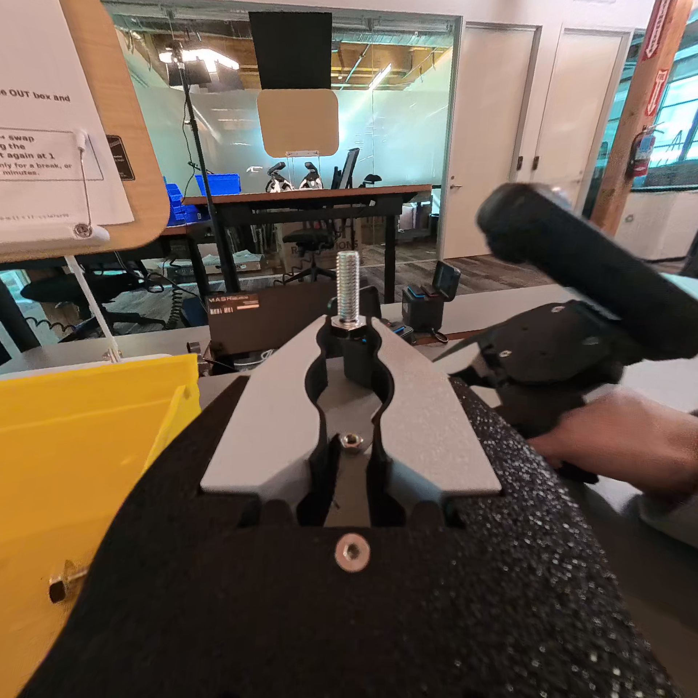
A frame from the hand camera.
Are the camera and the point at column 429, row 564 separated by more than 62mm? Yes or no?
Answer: no
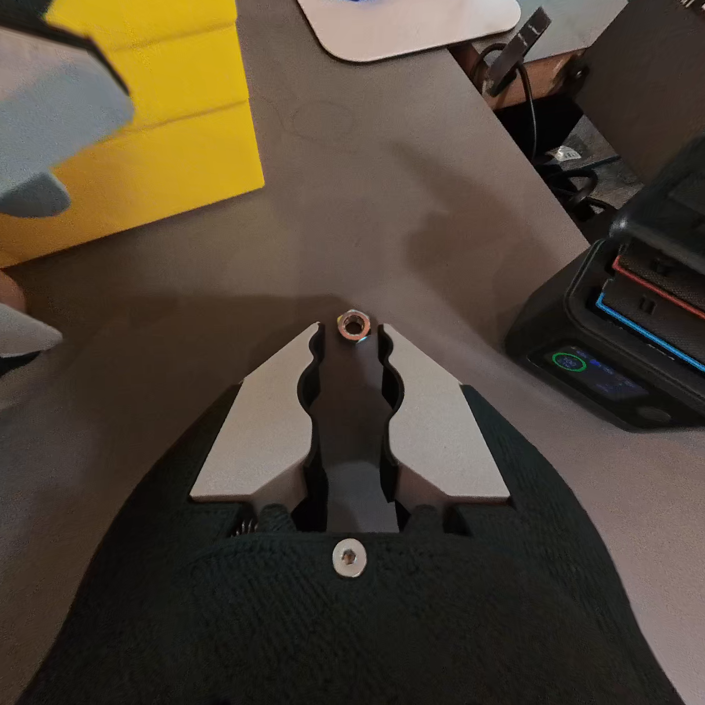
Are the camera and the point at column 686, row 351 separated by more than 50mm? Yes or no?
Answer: yes
